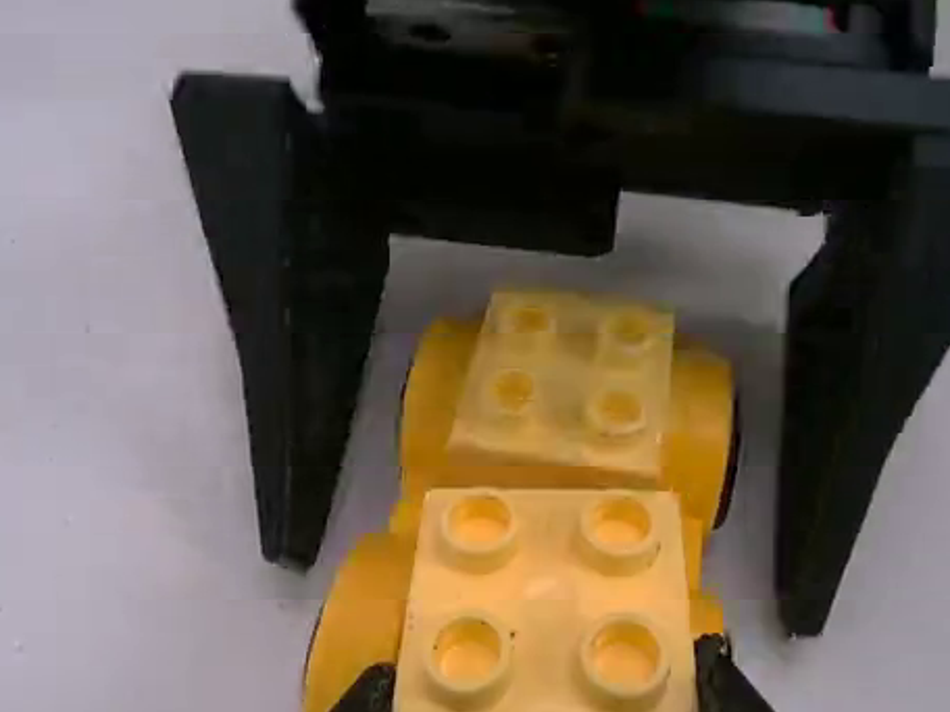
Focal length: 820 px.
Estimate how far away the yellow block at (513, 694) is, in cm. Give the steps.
Actual size ≈ 3.1 cm
Edges: (394, 694), (694, 694)
Size in the image = 694 - 394 = 300 px
Depth = focal length · actual size / size in the image = 820 · 3.1 / 300 = 8.5 cm
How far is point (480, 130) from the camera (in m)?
0.152
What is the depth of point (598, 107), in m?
0.121
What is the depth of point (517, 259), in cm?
20.5
